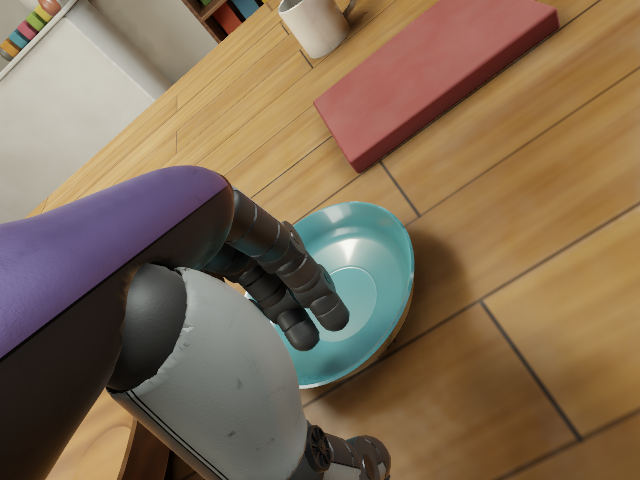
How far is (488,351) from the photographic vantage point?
0.296 metres

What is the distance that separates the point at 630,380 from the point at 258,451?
0.747 ft

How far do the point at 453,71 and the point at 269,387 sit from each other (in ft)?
1.400

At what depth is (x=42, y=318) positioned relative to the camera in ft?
0.294

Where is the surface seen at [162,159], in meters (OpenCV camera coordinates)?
(-0.344, -0.176, 0.905)

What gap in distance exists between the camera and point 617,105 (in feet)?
1.134

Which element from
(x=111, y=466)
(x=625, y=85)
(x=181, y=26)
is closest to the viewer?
(x=625, y=85)

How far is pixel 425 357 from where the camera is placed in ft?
1.051

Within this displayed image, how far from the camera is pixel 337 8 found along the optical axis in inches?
27.19

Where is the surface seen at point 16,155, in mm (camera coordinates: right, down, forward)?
(-2303, -641, 3143)

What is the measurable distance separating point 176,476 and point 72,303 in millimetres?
374

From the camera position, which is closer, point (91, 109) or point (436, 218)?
point (436, 218)

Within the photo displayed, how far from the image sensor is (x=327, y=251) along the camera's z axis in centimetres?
42.7

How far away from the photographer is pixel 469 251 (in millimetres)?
349

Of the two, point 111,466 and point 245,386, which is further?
point 111,466

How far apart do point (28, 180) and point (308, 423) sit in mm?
3917

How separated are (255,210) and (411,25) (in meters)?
0.452

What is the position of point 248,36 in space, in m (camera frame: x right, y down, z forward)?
(-0.180, -0.513, 1.044)

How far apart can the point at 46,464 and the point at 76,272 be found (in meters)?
0.042

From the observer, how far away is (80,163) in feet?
10.835

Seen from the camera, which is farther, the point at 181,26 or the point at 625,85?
the point at 181,26

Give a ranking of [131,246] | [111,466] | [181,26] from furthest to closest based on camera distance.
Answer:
[181,26], [111,466], [131,246]

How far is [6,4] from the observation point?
3212 millimetres
